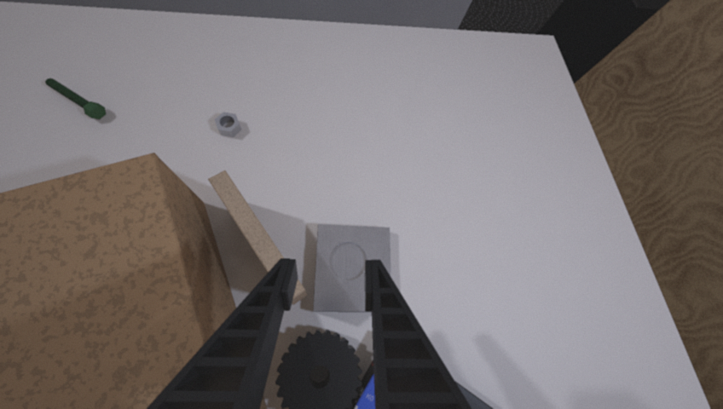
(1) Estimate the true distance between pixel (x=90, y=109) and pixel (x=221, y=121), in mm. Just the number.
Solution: 103
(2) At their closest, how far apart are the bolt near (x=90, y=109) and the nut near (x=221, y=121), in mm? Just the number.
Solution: 93
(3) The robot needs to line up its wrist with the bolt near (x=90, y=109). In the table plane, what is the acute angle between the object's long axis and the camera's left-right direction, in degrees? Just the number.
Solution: 31
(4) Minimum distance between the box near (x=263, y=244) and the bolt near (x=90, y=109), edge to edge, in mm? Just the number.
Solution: 145
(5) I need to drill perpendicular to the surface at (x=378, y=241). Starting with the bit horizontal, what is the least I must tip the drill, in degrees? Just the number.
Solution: 90
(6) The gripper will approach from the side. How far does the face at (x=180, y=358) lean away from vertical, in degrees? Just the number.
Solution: 90
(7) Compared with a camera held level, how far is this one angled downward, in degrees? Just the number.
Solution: 68
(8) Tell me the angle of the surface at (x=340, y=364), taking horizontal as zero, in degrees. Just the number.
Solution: 0
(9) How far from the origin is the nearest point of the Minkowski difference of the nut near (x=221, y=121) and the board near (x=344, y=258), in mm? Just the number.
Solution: 118
